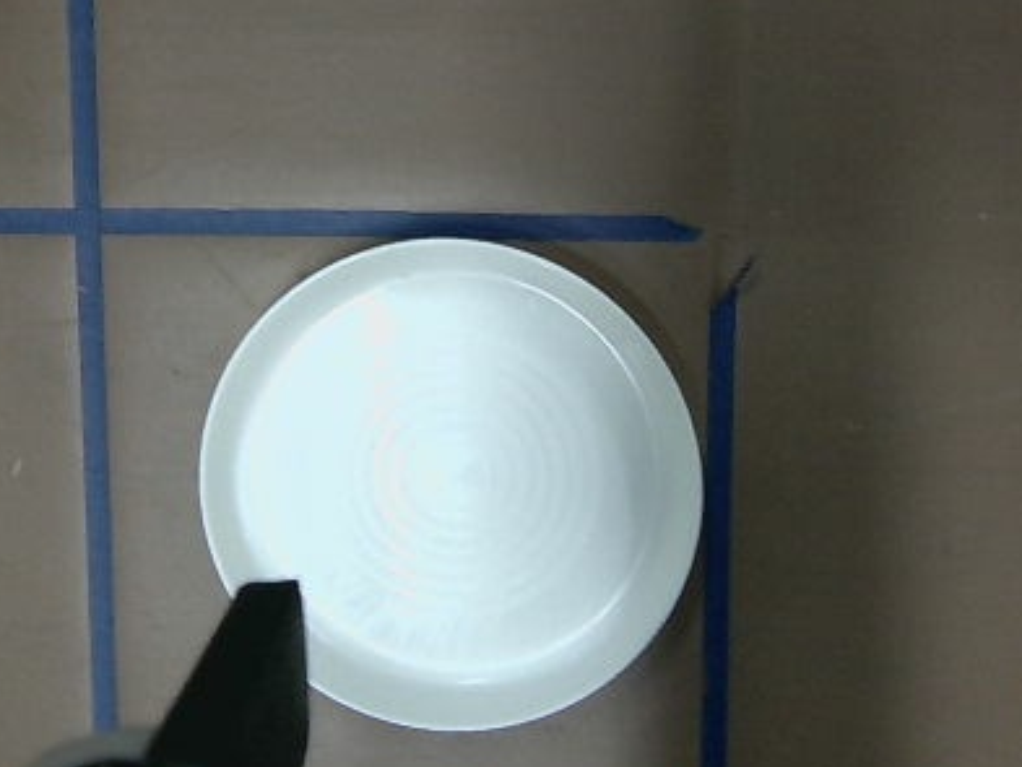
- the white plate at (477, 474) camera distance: 455mm
